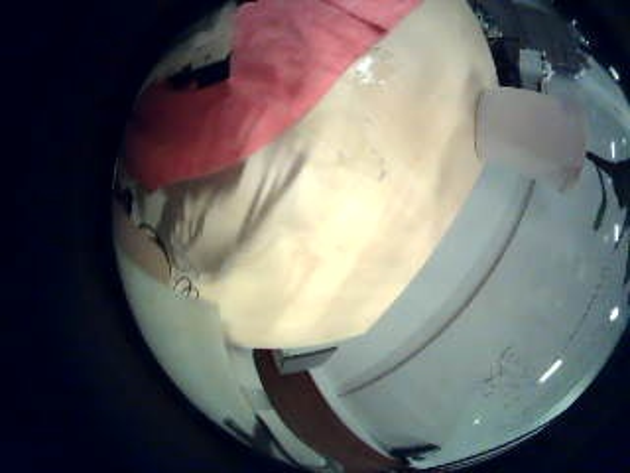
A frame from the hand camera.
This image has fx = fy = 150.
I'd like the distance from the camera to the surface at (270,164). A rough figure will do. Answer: 89 mm
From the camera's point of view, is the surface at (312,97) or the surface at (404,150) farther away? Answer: The surface at (404,150)
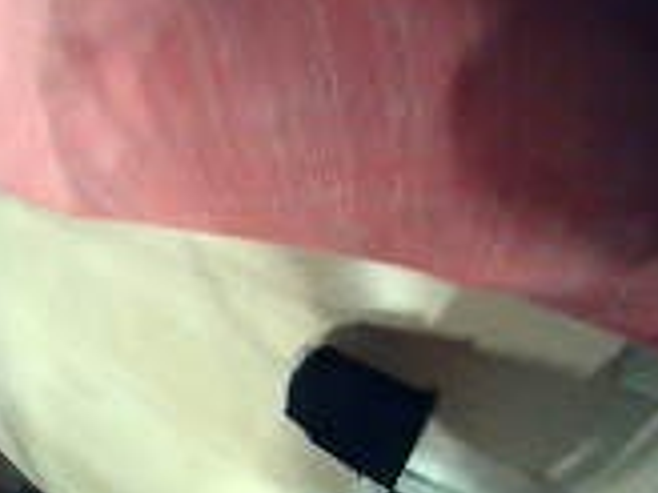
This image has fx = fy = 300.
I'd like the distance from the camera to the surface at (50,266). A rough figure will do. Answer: 61 mm
